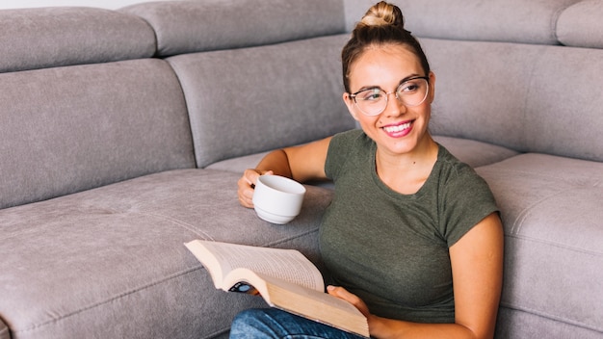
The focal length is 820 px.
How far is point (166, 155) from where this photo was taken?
2395 mm

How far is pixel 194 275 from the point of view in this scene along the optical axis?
165 cm

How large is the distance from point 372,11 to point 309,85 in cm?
111

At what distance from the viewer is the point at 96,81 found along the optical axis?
228 centimetres

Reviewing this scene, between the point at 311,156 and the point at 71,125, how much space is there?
2.22ft

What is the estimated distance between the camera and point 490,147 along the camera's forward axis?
2.54m

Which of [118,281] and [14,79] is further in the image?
[14,79]

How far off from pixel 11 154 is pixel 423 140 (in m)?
1.10

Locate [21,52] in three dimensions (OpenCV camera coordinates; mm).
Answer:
(-755, -316, 2203)

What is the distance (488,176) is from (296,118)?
2.64 feet

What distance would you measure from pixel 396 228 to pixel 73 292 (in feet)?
2.02

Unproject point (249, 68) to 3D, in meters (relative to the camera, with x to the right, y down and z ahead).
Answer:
(-0.17, -0.32, 2.62)

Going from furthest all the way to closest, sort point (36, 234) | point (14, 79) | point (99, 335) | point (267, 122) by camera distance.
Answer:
point (267, 122) → point (14, 79) → point (36, 234) → point (99, 335)

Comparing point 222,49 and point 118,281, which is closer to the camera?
point 118,281

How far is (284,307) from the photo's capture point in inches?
50.6

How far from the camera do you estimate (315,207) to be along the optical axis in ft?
6.45

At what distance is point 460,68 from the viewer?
267cm

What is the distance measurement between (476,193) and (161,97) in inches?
47.0

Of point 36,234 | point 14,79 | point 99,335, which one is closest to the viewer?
point 99,335

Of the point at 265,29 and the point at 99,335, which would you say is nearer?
the point at 99,335

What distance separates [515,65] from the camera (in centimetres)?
253

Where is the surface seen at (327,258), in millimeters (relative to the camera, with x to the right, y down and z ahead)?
(54, 188, 1722)

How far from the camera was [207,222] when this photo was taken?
5.94 feet
